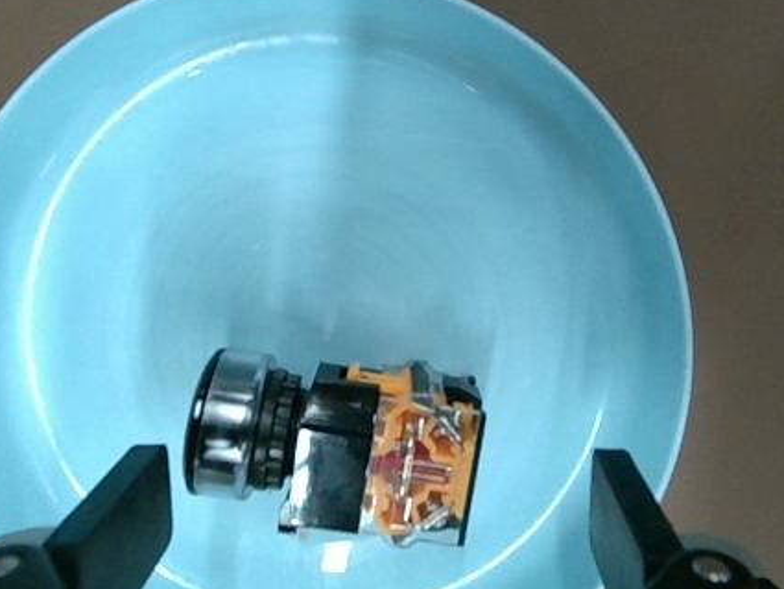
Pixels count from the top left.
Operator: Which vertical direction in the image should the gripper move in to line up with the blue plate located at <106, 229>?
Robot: up
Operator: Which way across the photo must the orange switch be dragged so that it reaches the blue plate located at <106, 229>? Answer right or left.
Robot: left
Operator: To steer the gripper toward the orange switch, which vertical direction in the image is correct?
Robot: up
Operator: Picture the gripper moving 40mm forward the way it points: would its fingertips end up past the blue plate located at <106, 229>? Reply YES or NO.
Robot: YES
